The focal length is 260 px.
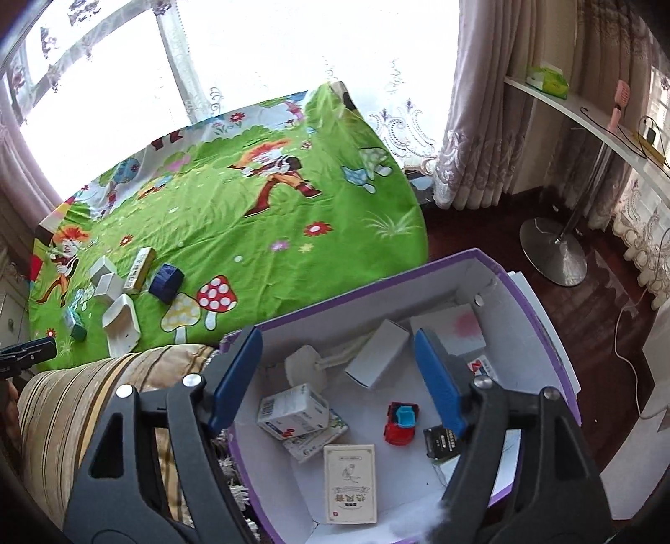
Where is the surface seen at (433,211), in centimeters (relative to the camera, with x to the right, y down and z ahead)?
(43.2, -22.3, 110.8)

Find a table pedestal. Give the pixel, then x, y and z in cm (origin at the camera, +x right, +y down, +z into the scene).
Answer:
(553,251), at (101.5, -4.1, 90.8)

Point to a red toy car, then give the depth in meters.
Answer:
(402, 423), 0.224 meters

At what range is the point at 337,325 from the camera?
0.282m

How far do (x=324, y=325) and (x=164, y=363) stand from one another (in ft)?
0.570

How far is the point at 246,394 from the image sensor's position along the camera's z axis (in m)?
0.239

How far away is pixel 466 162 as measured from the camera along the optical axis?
83.5cm

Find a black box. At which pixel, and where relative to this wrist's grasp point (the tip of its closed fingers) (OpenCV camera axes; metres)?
(442, 440), offset (0.108, 0.153, 0.078)

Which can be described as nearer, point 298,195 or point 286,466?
point 286,466

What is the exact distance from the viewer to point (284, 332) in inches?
10.22

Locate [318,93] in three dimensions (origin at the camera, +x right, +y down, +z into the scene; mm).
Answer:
(-48, -381, 498)

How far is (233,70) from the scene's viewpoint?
541 mm

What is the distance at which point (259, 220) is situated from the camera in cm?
35.0

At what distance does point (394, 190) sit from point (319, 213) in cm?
10.5

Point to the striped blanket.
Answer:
(92, 402)

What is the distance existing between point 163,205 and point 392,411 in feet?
1.776

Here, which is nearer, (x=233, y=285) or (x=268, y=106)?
(x=233, y=285)

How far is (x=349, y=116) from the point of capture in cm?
36.2

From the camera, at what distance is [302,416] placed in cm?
22.4

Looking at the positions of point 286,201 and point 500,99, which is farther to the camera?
point 500,99

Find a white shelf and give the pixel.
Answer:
[580,118]

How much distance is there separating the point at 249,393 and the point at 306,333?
0.316ft

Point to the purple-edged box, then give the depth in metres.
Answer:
[520,334], 0.224 metres
